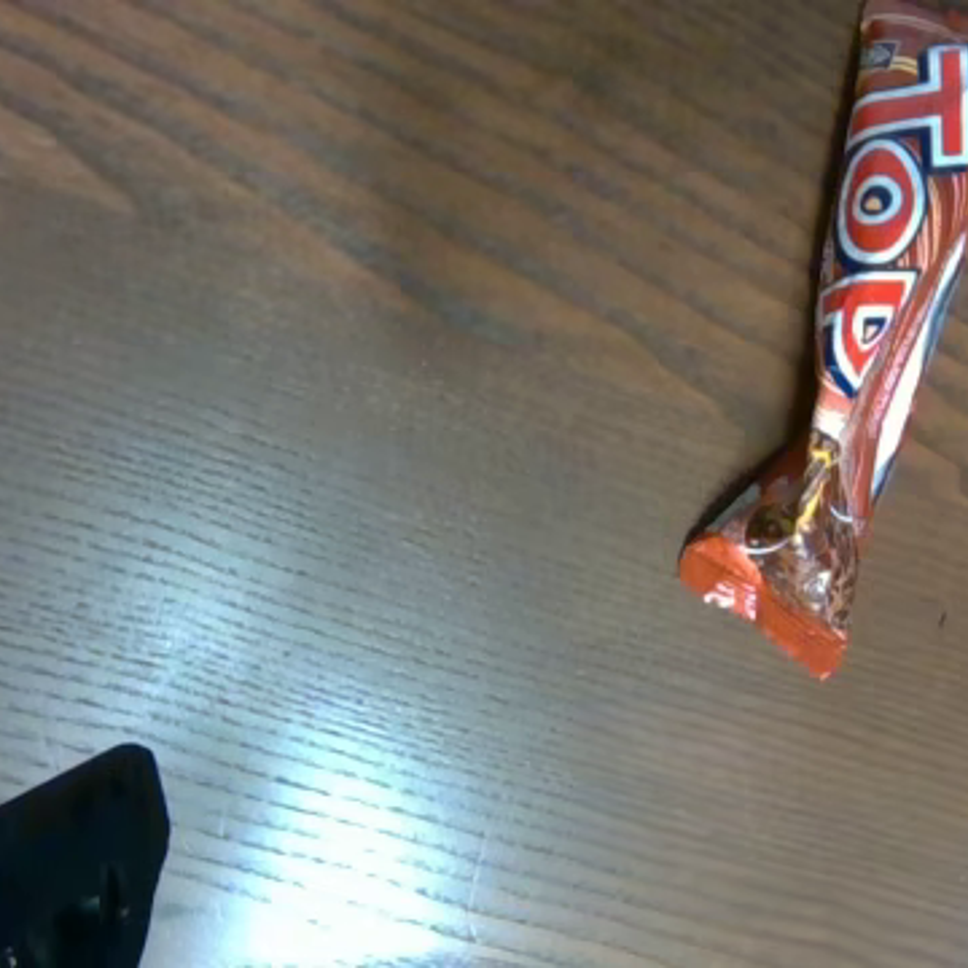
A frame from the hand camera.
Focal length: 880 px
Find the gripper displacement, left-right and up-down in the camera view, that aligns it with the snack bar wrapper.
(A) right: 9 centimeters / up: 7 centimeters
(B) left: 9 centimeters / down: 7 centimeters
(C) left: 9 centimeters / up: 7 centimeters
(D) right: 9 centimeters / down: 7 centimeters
(A) right: 9 centimeters / up: 7 centimeters

